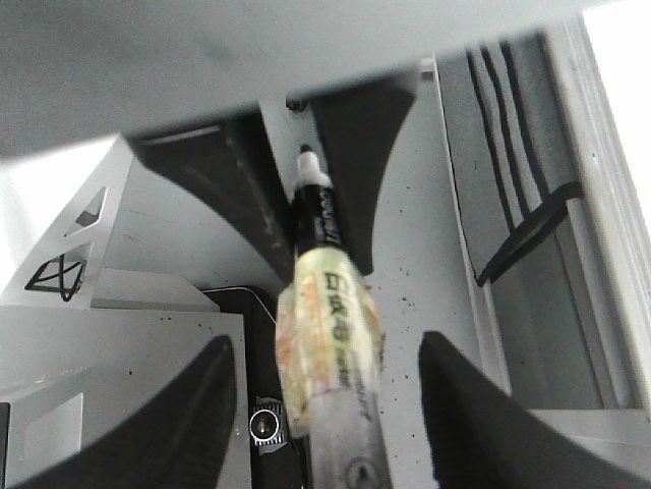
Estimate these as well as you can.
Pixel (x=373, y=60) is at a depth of 8.0 cm.
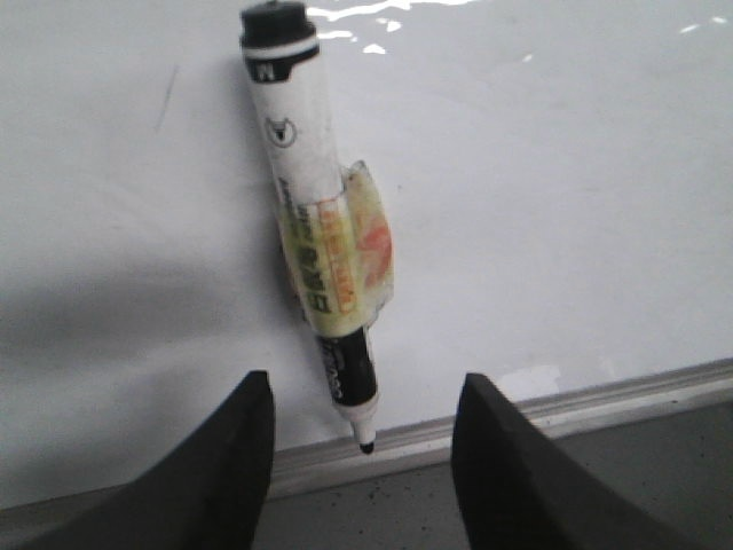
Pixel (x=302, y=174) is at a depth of 12.1 cm.
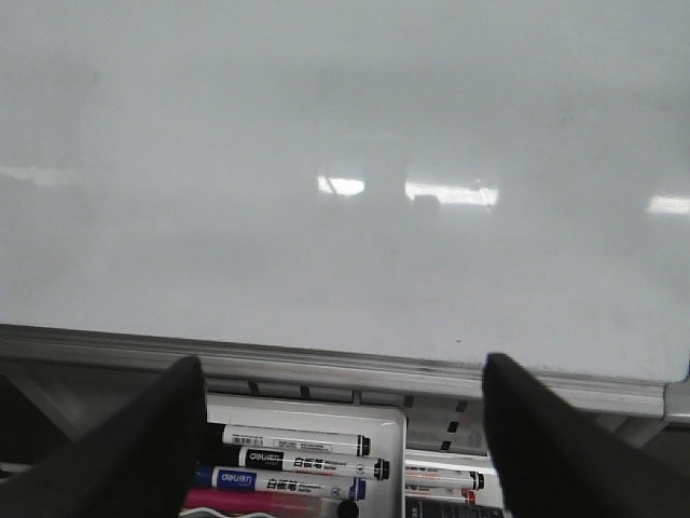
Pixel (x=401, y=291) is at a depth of 27.4 cm.
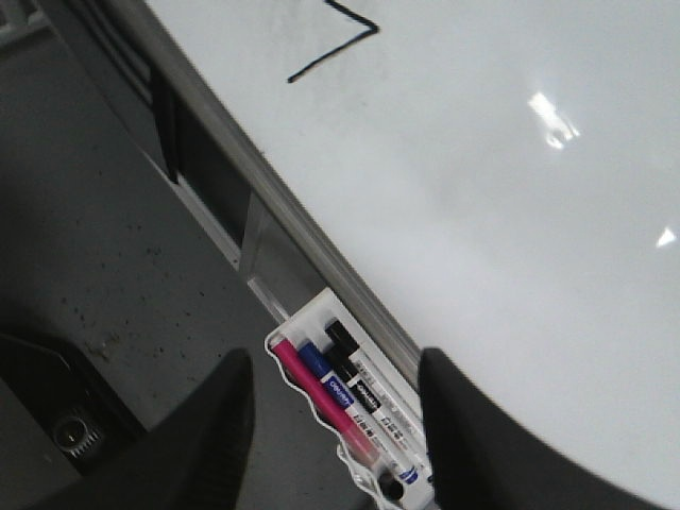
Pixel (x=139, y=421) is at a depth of 100.6 cm.
